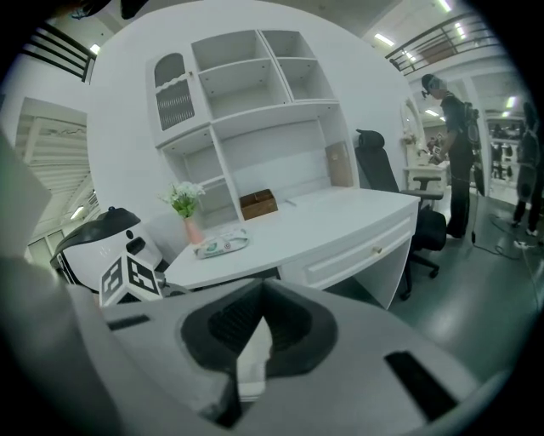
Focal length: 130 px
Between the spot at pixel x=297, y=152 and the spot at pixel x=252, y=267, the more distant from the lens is the spot at pixel x=297, y=152.
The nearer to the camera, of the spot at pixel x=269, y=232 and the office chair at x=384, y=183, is the spot at pixel x=269, y=232.
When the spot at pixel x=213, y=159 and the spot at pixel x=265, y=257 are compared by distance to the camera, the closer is the spot at pixel x=265, y=257.
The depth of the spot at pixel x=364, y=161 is 28.8 inches.
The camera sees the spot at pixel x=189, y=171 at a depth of 27.9 inches.
